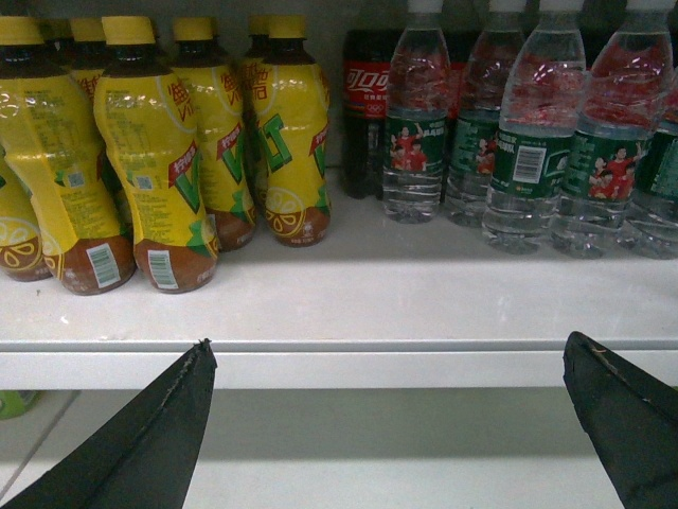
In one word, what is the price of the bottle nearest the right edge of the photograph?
Unknown
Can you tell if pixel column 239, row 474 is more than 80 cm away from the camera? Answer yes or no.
No.
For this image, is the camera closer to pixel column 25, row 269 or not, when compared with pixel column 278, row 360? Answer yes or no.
No.
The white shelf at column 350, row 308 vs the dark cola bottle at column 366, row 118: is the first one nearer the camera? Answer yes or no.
Yes.
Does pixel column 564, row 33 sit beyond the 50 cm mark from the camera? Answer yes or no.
No.
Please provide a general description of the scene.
Several drink bottles stand on a white shelf, with yellow-wrapped, yellow-capped bottles on the left and clear bottles with green labels on the right. Dark bottles with red labels are visible behind the clear ones. Two dark gripper fingers extend into the view from the lower left and lower right.
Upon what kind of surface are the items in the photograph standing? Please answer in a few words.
A white shelf.
